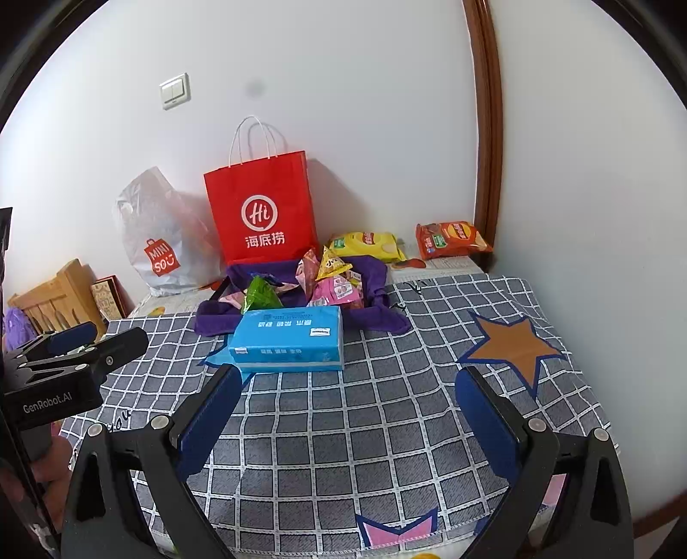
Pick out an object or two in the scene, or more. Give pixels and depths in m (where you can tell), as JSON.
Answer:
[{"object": "blue tissue pack", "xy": [290, 340], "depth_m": 0.334}, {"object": "red paper bag", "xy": [262, 211], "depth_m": 0.538}, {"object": "red-orange chip bag", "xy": [451, 239], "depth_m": 0.624}, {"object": "yellow chip bag", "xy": [369, 245], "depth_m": 0.617}, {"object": "white plastic bag", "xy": [163, 232], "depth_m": 0.482}, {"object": "purple cloth", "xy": [215, 314]}]

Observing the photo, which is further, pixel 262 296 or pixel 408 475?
pixel 262 296

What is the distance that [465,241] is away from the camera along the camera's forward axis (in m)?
0.618

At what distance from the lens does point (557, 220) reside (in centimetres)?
39.6

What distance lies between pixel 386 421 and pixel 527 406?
185mm

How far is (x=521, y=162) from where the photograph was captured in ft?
1.542

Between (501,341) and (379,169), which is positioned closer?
(501,341)

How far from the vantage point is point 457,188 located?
645 millimetres

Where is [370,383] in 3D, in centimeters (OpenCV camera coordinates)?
(2.8, 11.9, 33.2)

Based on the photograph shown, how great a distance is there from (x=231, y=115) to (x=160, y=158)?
237 millimetres

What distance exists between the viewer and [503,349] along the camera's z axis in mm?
344

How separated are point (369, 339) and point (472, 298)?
8.70 inches

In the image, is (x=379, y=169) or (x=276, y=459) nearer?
(x=276, y=459)

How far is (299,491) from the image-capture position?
0.214 metres

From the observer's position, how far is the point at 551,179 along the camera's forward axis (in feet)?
1.257

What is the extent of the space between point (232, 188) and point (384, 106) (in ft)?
1.328

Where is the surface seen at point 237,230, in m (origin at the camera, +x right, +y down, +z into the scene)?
(-0.254, -0.143, 0.557)

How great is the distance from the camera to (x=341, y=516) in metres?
0.190
